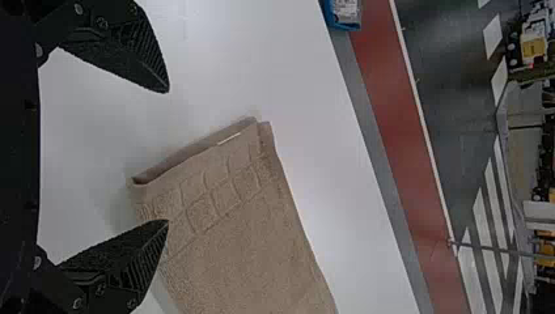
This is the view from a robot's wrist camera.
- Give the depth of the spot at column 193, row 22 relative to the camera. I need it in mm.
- 281 mm
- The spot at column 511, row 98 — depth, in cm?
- 624.3 cm
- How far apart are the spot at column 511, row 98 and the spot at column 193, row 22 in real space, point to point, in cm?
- 804.6 cm
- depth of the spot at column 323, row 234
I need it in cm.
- 40.1 cm
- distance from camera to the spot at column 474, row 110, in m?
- 4.304 m
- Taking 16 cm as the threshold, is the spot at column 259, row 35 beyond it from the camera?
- Yes
